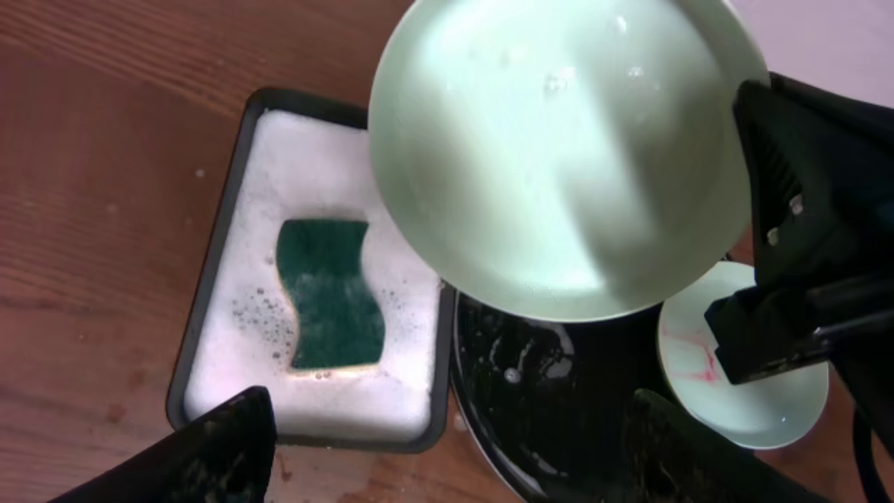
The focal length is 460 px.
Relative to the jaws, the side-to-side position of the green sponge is 9.1 cm to the left.
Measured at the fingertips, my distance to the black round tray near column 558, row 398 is 34.1 cm.
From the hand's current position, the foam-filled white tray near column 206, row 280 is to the left.
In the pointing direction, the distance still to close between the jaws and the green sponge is 22.6 cm.
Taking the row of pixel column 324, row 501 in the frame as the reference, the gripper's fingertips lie above it.
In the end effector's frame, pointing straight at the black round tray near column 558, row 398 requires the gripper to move down.
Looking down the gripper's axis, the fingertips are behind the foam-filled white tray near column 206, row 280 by 21.5 cm.
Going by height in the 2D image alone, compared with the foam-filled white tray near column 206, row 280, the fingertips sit lower.
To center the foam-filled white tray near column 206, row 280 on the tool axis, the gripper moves 17.8 cm to the left and 9.1 cm down.
